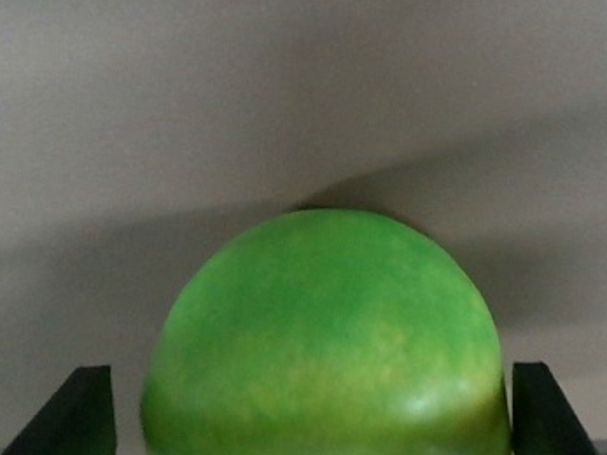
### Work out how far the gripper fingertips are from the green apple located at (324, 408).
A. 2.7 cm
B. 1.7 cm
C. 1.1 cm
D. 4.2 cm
D.

